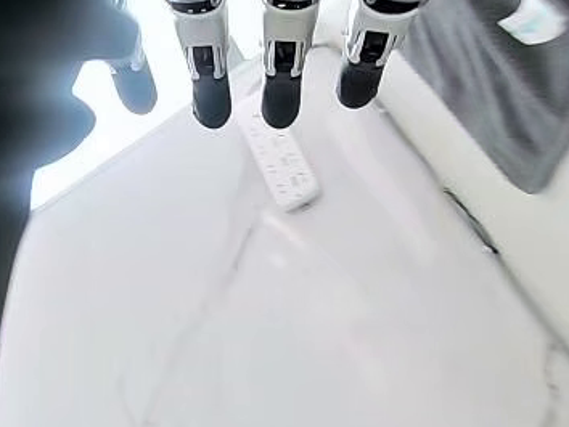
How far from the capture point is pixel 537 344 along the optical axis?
672 mm

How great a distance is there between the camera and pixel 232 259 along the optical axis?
84.0 cm

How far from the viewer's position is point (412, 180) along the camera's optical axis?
0.774 m

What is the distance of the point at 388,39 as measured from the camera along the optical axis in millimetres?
145

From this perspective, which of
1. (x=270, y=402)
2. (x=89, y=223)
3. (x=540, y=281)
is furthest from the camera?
(x=89, y=223)

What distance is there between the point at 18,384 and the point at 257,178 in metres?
0.558

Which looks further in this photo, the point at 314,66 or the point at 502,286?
the point at 314,66

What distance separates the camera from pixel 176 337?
805 millimetres

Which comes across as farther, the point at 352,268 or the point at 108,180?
the point at 108,180

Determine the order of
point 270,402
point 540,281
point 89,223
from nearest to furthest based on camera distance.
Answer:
point 540,281
point 270,402
point 89,223

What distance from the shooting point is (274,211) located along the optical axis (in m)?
0.836

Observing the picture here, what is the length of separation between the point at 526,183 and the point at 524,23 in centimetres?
18.8

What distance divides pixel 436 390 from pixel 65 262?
0.660m

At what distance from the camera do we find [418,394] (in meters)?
0.702

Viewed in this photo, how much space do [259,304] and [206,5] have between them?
0.709 meters

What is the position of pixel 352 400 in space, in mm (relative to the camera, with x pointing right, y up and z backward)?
(92, -259, -726)

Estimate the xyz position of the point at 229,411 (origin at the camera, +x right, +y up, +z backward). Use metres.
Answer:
(-0.083, -0.293, -0.758)

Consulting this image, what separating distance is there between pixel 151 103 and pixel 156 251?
72.2 cm

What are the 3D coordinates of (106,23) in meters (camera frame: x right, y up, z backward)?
(-0.022, 0.023, -0.060)

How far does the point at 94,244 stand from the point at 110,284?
0.090 meters

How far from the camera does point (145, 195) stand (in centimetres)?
90.5

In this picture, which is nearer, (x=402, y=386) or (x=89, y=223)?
(x=402, y=386)

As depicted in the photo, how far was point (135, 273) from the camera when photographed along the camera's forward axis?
2.825 ft
